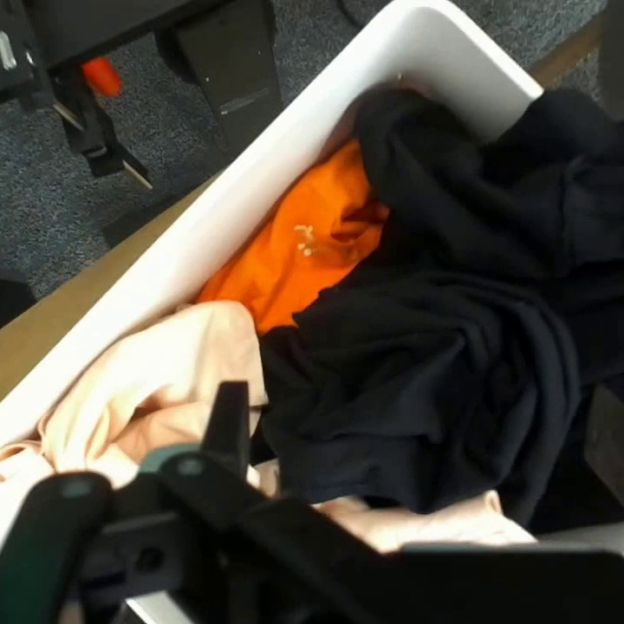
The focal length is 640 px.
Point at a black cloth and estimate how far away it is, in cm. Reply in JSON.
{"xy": [420, 371], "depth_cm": 30.0}
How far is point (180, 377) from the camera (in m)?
0.404
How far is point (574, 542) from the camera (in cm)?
34.9
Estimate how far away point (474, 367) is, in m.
0.301
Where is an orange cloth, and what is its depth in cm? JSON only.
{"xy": [320, 235], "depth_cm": 43.9}
